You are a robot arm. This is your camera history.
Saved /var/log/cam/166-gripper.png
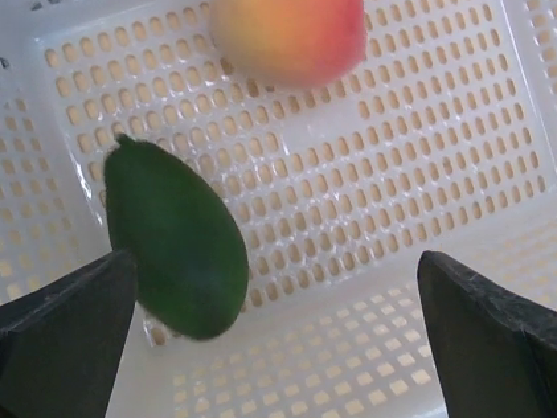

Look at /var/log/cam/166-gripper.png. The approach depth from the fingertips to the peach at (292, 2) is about 13 cm.
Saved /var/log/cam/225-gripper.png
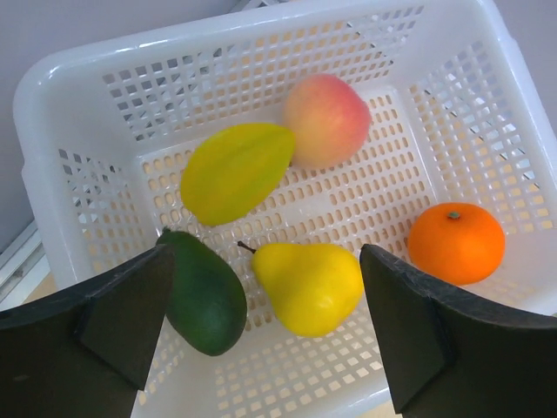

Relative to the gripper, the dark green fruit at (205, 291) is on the left.
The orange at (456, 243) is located 19 cm from the end effector's fingertips.
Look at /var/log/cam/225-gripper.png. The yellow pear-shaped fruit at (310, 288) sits 10 cm from the gripper's fingertips.
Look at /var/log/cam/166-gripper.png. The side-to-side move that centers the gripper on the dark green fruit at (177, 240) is 5 cm left.
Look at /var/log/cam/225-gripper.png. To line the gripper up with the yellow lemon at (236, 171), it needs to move 2 cm left.
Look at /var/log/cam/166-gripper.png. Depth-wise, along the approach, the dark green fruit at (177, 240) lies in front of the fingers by 5 cm.
